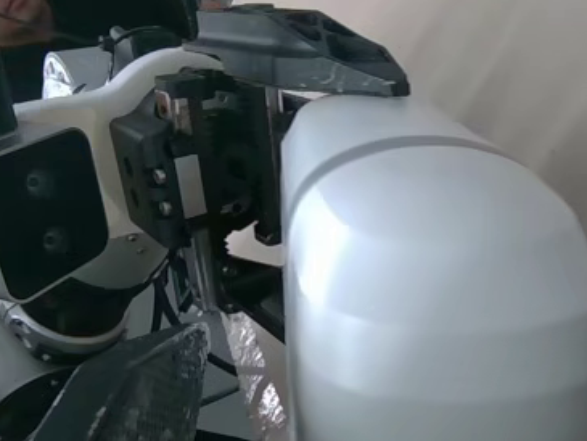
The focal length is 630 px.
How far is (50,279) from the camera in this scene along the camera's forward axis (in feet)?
0.587

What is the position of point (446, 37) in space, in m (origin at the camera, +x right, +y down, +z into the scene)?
(0.079, -0.094, 0.328)

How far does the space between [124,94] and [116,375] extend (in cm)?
14.0

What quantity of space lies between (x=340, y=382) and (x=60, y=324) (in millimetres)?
290

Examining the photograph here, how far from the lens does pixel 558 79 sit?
237 mm

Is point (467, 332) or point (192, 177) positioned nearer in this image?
point (467, 332)

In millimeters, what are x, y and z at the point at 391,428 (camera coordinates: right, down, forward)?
(12, 26, 75)

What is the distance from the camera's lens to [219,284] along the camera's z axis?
0.203 metres

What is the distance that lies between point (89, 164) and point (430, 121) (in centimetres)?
10.9

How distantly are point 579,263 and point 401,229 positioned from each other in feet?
0.083

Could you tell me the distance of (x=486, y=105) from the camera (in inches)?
10.72

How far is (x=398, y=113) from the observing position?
11.9 centimetres

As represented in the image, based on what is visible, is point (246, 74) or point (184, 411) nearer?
point (184, 411)

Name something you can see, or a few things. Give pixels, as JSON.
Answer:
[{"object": "person", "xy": [86, 4]}]

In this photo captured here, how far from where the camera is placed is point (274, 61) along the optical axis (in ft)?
0.474

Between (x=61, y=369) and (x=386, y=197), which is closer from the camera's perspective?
(x=386, y=197)

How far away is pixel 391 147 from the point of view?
0.335 feet

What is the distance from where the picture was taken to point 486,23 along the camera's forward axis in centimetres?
29.9
